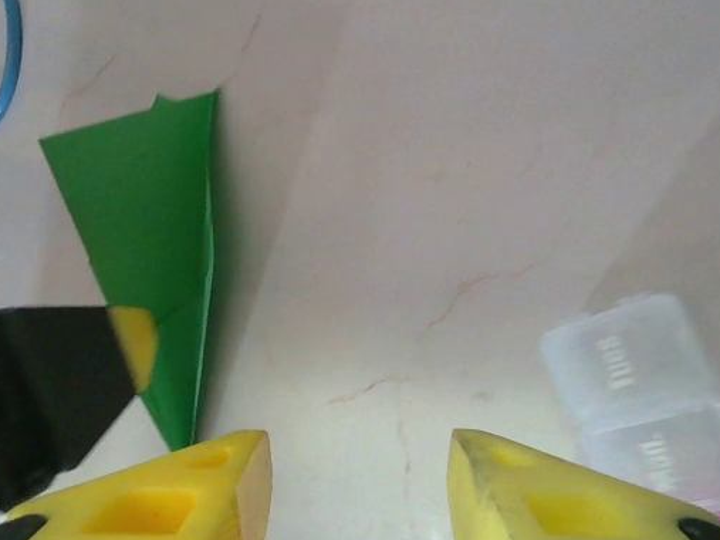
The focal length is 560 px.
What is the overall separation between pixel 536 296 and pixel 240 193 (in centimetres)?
15.4

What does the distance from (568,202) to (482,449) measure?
0.409 ft

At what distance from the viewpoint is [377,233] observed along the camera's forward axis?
0.753 ft

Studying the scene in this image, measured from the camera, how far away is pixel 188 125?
27.8 centimetres

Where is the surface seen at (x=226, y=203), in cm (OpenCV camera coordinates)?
(-6.8, -3.4, 28.3)

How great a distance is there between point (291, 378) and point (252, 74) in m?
0.148

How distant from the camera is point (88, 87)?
360 mm

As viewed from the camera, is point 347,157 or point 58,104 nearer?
point 347,157

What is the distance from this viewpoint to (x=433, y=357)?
0.707ft

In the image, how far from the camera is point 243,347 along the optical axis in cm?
27.7

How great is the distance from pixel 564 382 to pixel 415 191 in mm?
92

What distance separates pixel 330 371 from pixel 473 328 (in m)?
0.071

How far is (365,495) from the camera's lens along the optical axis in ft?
0.772

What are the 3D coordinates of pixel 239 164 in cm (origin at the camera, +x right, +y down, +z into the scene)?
(-6.0, -5.3, 27.7)

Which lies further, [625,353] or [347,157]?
[347,157]

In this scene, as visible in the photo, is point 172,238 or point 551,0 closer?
point 551,0

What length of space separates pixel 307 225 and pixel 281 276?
28 mm

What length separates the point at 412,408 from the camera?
0.727ft

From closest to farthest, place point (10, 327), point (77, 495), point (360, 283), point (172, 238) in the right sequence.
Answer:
1. point (77, 495)
2. point (10, 327)
3. point (360, 283)
4. point (172, 238)

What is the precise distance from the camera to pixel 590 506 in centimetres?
7.2

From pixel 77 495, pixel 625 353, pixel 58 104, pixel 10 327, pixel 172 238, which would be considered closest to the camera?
pixel 77 495

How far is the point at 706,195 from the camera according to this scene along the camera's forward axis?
16.2 cm

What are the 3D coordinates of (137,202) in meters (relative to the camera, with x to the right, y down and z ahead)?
(-0.107, -0.033, 0.266)
